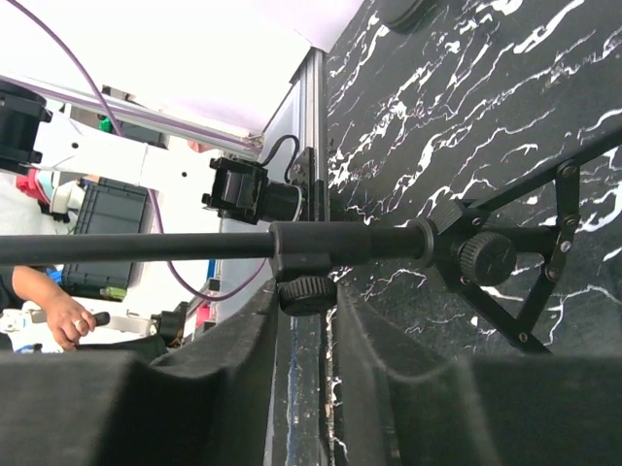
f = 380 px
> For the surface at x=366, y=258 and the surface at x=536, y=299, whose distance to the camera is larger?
surface at x=536, y=299
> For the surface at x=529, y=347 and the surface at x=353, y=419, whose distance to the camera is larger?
surface at x=529, y=347
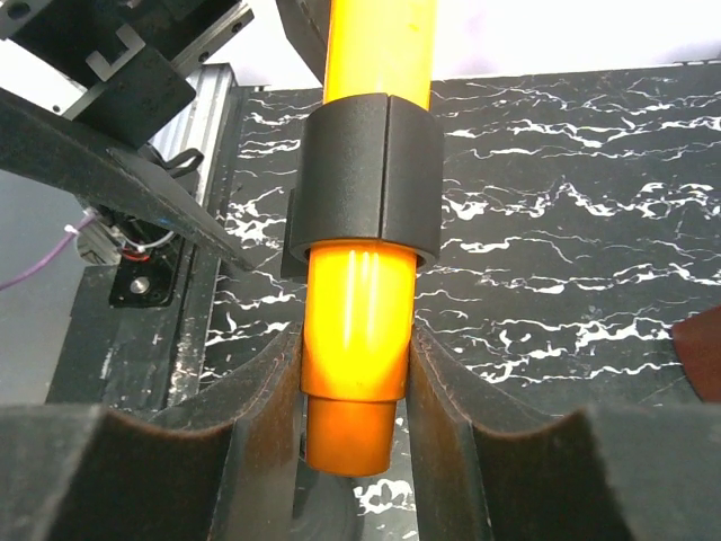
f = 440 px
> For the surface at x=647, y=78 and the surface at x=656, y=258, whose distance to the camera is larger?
surface at x=647, y=78
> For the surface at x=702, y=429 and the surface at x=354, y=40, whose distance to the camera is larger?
surface at x=354, y=40
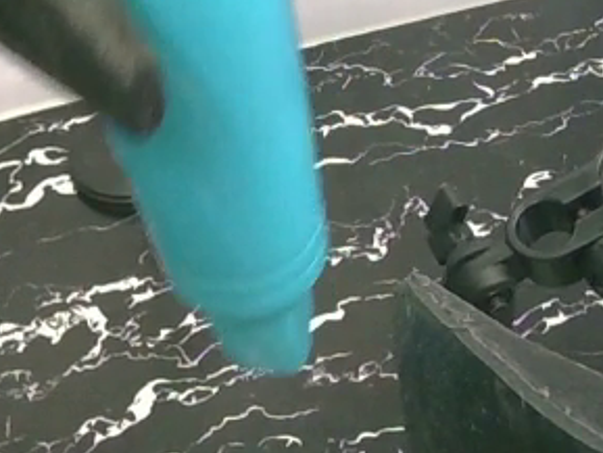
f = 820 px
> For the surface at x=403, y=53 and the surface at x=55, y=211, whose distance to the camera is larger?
surface at x=403, y=53
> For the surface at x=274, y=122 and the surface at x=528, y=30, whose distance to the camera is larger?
surface at x=528, y=30
